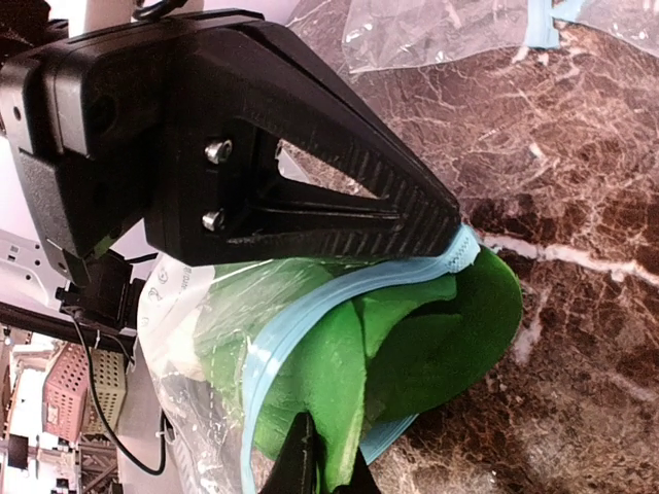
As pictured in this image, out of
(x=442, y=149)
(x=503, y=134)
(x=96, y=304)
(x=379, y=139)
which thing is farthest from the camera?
(x=96, y=304)

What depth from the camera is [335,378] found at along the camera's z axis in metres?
0.075

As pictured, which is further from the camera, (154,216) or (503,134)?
(503,134)

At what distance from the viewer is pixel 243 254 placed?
9.8 cm

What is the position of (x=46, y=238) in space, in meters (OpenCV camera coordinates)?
(-0.071, -0.002, 0.073)

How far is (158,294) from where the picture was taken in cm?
14.7

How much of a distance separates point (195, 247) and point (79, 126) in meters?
0.052

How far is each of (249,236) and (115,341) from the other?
0.668 meters

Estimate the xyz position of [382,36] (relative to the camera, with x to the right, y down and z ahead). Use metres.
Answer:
(0.046, -0.155, 0.225)

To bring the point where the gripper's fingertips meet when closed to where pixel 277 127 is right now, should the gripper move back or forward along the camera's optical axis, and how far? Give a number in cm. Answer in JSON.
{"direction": "back", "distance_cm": 2.1}

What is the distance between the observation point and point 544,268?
10.6 cm

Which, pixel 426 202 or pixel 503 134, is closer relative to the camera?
pixel 426 202

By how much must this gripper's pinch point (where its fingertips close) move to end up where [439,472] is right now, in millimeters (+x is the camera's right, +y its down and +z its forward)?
(46, 35, 18)

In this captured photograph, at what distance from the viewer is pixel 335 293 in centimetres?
8.3

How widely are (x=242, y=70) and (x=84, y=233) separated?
52 millimetres

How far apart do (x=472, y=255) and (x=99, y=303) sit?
1.184 feet

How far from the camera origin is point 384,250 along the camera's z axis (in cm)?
9.4

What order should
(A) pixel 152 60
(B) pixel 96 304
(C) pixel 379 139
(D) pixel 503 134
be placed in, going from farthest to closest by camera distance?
1. (B) pixel 96 304
2. (D) pixel 503 134
3. (C) pixel 379 139
4. (A) pixel 152 60

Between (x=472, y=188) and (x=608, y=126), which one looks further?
(x=472, y=188)

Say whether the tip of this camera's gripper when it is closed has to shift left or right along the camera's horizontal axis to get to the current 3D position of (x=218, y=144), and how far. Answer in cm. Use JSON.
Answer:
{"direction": "left", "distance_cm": 2.4}

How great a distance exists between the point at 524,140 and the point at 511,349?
0.083 m

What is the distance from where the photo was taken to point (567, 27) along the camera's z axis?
0.111 meters

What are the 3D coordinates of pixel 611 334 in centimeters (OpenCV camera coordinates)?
(9.0, 2.7, 8.1)

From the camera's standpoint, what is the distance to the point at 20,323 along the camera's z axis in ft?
1.610

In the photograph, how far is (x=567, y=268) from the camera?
0.099 metres

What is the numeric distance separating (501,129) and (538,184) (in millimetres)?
33

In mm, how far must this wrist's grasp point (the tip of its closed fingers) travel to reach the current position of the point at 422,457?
58
